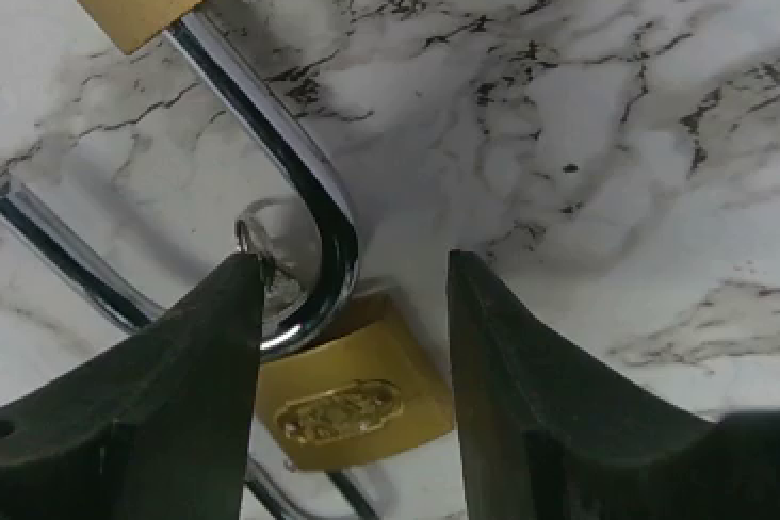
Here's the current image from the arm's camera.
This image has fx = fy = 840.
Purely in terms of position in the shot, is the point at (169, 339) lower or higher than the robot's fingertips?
Lower
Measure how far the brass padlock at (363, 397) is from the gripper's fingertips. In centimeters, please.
About 2.9 centimeters
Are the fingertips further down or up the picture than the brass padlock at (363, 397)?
Up
